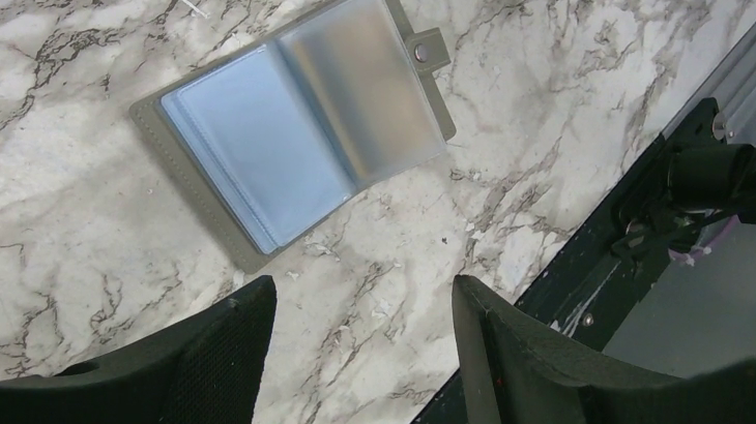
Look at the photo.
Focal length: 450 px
Query: Can you confirm the card holder at x=309, y=115 lies to the right of the end effector?
Result: No
Query: What is the forward (approach-axis) distance from the jaw tips to the card holder at x=309, y=115? In millimeters, please.
Result: 126 millimetres
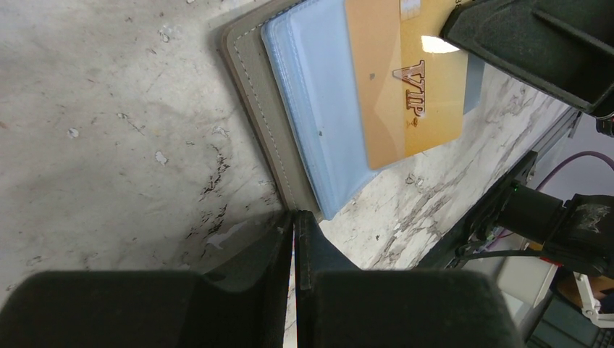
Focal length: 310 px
Query: Can you confirm the gold VIP card at x=410, y=68 lies to the right of the end effector?
Result: Yes
Query: What is the forward (approach-axis) distance from the jaw tips to the gold VIP card at x=410, y=68? In millimeters, please.
Result: 43 millimetres
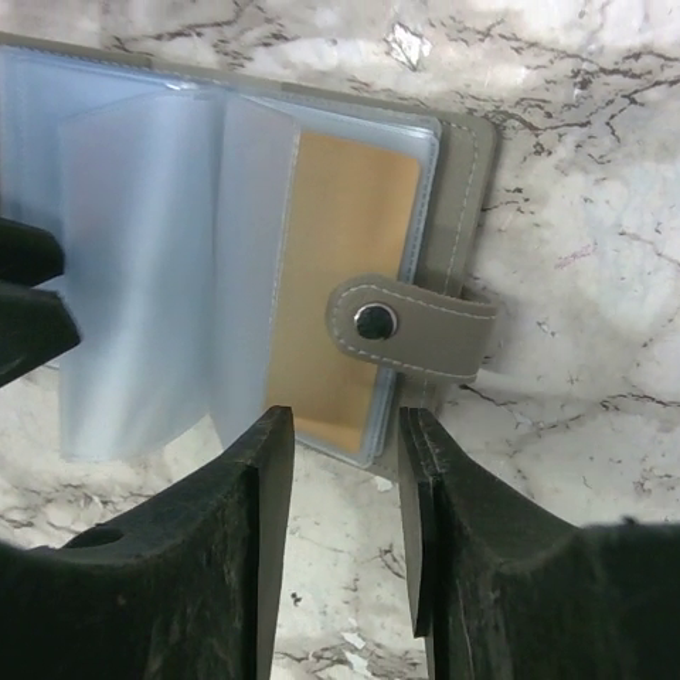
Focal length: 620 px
Query: Can you confirm the card holder at x=231, y=191 lies to the right of the end effector?
Result: No
Query: What is the forward (approach-axis) distance from the jaw tips to the card holder at x=231, y=191? In millimeters, please.
Result: 63 millimetres
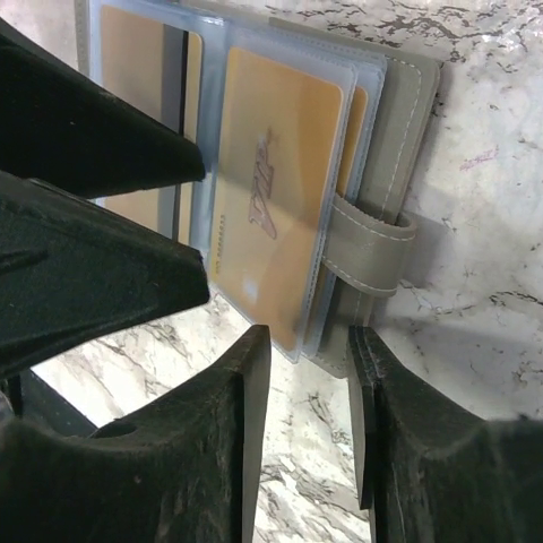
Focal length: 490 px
Query: What is the forward (approach-axis) distance from the jaw tips to the gold VIP card at x=284, y=104? In millimeters, please.
Result: 48 millimetres
